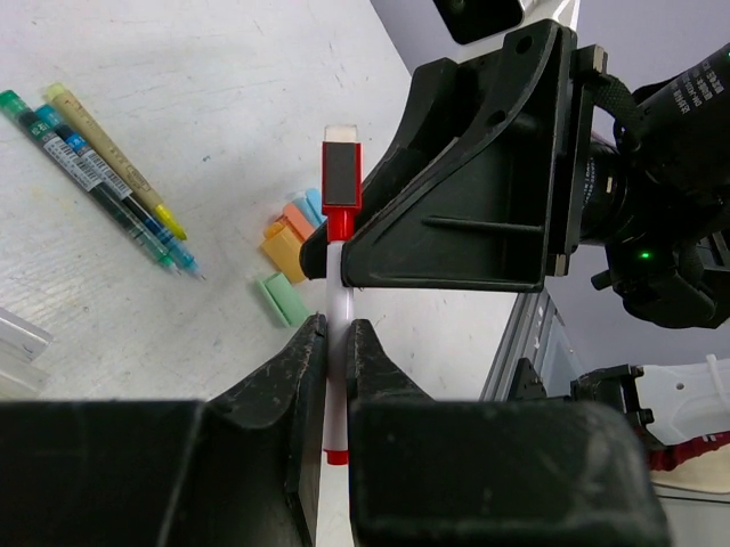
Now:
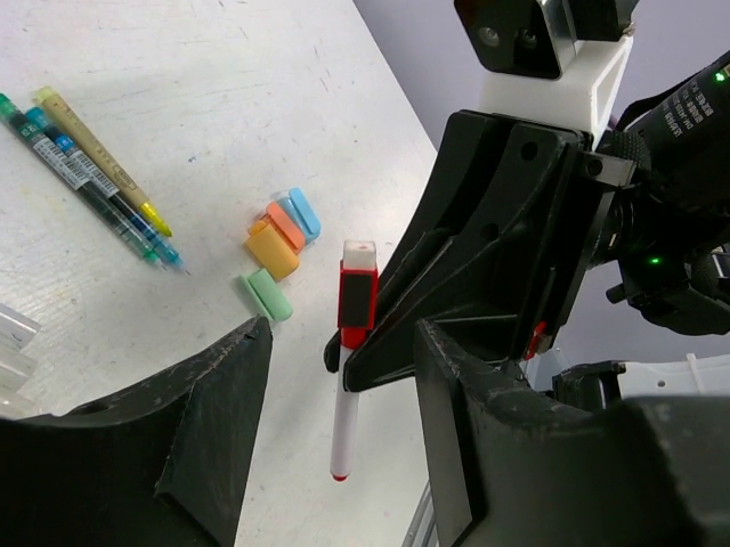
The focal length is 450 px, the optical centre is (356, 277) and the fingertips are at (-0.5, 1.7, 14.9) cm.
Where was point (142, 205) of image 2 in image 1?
[156, 207]
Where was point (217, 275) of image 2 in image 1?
[233, 279]
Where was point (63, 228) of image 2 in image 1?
[75, 232]
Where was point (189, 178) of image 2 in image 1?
[204, 178]
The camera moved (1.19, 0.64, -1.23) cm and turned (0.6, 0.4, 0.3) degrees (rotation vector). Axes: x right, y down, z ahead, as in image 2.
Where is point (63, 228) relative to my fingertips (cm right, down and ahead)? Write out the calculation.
Match in image 1: (75, 232)
Lens distortion: small
Without the rotation = (75, 232) rotated by (-0.6, -0.4, -0.3) degrees = (71, 238)
Disparity in y = 238 - 228 = 10 px
Pixels from centre = 238 - 277 = -39 px
Depth = (focal length * move down - pixels from centre * move ahead) / disparity = (450 * 0.64 - (-39) * (-1.23)) / 10 = (288 - 47.97) / 10 = 240.03 / 10 = 24.0 cm
Right of the camera ~ -15.9 cm
Down from the camera ~ -2.7 cm
From the fingertips = (right, down, depth) - fingertips = (-15.9, -2.7, 24.0) - (-0.5, 1.7, 14.9) = (-15.4, -4.4, 9.1) cm
If I closed now, would that point be between the fingertips? no
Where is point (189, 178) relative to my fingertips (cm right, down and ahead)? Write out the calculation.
Match in image 1: (204, 178)
Lens distortion: small
Without the rotation = (204, 178) rotated by (-0.6, -0.4, -0.3) degrees = (200, 184)
Disparity in x = 200 - 189 = 11 px
Pixels from centre = 200 - 356 = -156 px
Depth = (focal length * move right - pixels from centre * move ahead) / disparity = (450 * 1.19 - (-156) * (-1.23)) / 11 = (535.5 - 191.88) / 11 = 343.62 / 11 = 31.2 cm
Right of the camera = (x - centre x) * depth / focal length = (189 - 356) * 31.2 / 450 = -11.6 cm
Down from the camera = (y - centre y) * depth / focal length = (178 - 277) * 31.2 / 450 = -6.9 cm
From the fingertips = (right, down, depth) - fingertips = (-11.6, -6.9, 31.2) - (-0.5, 1.7, 14.9) = (-11.1, -8.6, 16.3) cm
If I closed now, would that point be between the fingertips? no
